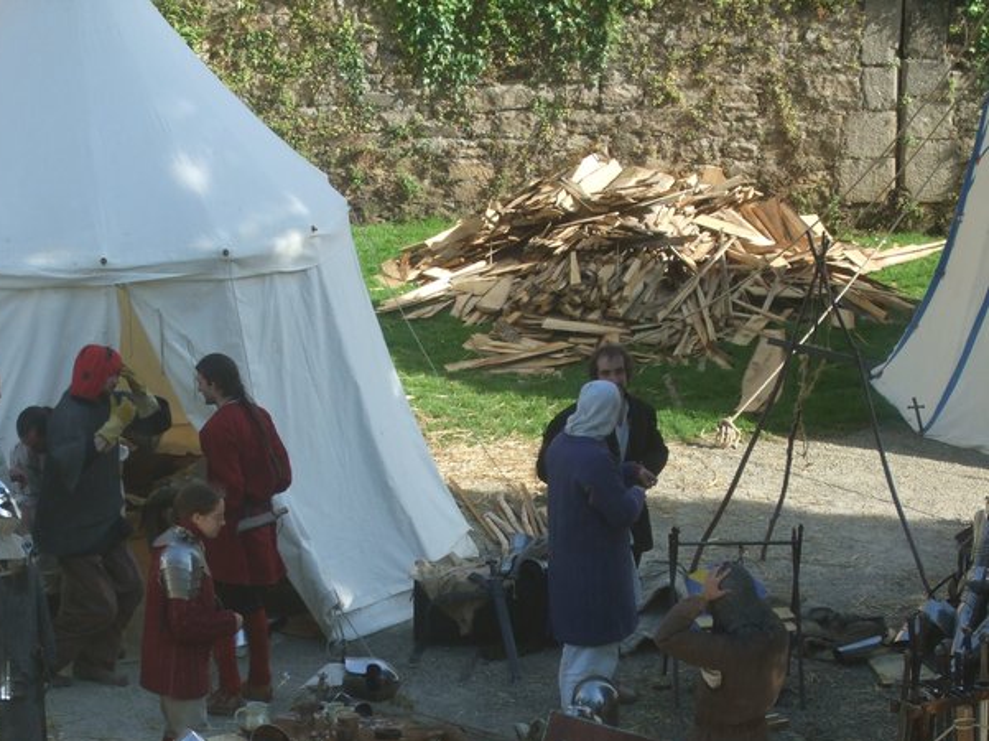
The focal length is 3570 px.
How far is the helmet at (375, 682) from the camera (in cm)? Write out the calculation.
Edge pixels: (343, 680), (399, 680)
True span ≈ 20.8 cm
Span in the image = 399 − 343 = 56 px
Depth = focal length × true span / span in the image = 3570 × 20.8 / 56 = 1326.0 cm
